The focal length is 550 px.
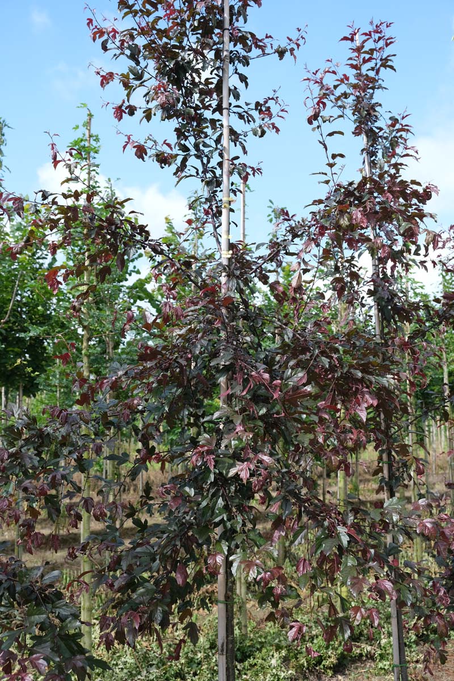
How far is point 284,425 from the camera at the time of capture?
86.7 inches

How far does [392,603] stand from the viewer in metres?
3.30

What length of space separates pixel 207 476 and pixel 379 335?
6.07ft

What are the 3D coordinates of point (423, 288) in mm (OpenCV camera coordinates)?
(3741, -991, 10531)

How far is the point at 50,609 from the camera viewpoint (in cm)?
193

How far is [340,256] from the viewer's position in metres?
2.75

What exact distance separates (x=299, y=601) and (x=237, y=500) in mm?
411

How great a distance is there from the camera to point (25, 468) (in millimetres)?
2082

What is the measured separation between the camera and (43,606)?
1.95 metres

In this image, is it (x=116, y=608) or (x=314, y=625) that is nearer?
(x=116, y=608)

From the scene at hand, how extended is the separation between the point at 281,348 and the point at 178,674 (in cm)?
439

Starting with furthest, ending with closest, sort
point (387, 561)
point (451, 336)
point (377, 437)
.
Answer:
point (451, 336) → point (377, 437) → point (387, 561)

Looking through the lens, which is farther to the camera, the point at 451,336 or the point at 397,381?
the point at 451,336

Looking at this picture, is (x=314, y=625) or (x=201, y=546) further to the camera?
(x=314, y=625)

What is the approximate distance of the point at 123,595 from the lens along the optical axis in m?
2.24

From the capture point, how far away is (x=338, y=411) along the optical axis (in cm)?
205

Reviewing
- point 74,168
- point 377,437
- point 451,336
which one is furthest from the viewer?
point 451,336

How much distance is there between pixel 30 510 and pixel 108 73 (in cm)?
207

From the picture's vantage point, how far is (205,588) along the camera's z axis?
7887 millimetres

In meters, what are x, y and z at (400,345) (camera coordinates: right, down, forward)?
(1.00, 0.03, 3.17)

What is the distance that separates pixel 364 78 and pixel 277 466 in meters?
2.98

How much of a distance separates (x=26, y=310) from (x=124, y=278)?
1575 mm

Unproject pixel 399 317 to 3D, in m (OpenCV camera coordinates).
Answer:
(1.07, -0.14, 3.41)
